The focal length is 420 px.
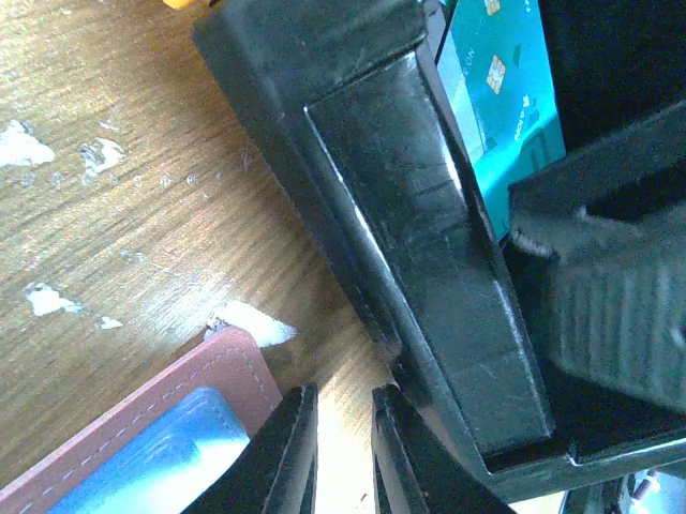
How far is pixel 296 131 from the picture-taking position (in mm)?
60

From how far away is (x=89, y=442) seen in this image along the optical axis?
2.76 inches

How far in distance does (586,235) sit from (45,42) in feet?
0.289

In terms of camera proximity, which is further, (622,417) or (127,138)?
(622,417)

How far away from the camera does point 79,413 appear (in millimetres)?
69

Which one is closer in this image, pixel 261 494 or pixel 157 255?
pixel 261 494

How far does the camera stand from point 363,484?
0.387 ft

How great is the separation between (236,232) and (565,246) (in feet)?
0.203

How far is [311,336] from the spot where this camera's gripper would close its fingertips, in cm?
2.0

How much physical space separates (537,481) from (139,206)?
4.04 inches

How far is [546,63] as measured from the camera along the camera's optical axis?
168 millimetres

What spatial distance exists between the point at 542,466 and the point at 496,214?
0.081 meters

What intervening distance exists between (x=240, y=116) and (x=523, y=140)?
0.419ft

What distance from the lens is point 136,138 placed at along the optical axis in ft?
0.245

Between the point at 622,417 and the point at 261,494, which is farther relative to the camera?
the point at 622,417

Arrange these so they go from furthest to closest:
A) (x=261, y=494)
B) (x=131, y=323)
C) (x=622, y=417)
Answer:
(x=622, y=417)
(x=131, y=323)
(x=261, y=494)

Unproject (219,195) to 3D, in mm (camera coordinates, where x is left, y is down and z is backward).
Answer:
(25, -14, -86)

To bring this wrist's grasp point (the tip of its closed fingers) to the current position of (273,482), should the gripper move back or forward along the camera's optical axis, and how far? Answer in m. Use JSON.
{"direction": "back", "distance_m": 0.038}

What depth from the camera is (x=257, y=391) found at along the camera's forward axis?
0.305 feet

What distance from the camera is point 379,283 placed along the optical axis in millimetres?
72

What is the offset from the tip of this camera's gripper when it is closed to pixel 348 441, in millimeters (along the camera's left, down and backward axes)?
(-1, 15, -18)

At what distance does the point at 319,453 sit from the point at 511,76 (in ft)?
0.456

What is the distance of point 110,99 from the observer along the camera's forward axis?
0.072m

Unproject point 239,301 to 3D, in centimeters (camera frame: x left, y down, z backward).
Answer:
(2.2, 0.9, -9.0)

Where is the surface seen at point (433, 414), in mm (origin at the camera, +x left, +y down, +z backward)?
(-19, 32, -88)

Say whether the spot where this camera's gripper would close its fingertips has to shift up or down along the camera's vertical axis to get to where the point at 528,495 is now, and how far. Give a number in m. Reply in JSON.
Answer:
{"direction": "down", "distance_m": 0.021}

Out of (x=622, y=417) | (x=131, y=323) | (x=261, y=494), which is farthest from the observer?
(x=622, y=417)
